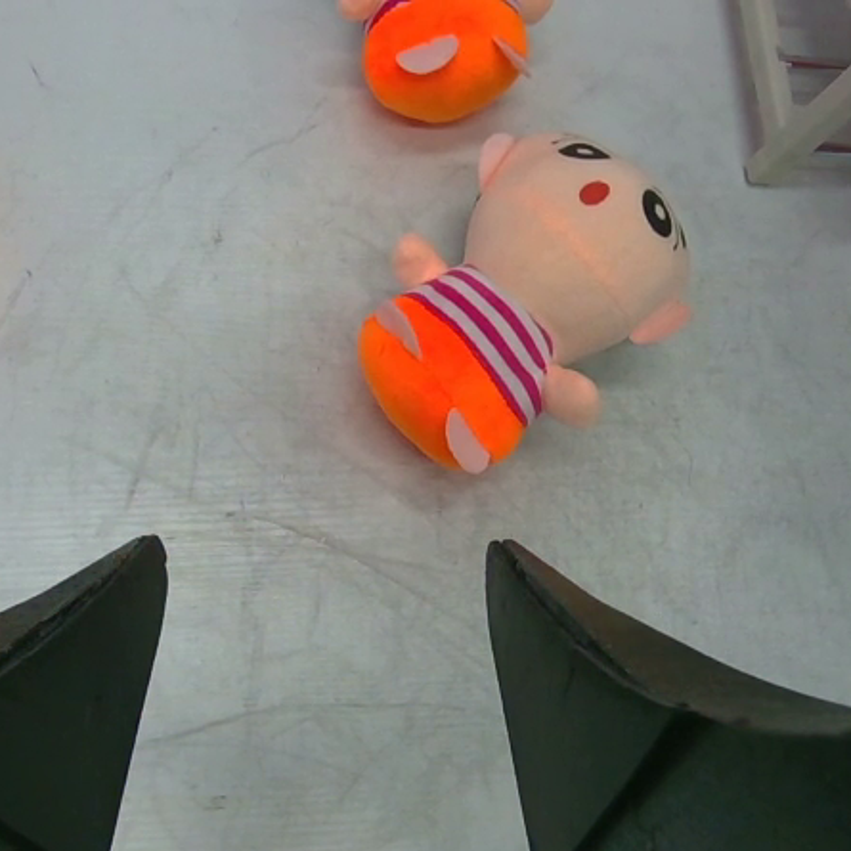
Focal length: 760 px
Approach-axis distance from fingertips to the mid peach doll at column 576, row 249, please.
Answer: 0.192 meters from the fingertips.
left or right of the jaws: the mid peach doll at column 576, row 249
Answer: Going by the photo, right.
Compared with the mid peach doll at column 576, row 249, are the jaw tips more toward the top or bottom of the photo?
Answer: The jaw tips are nearer the bottom of the photo than the mid peach doll at column 576, row 249.
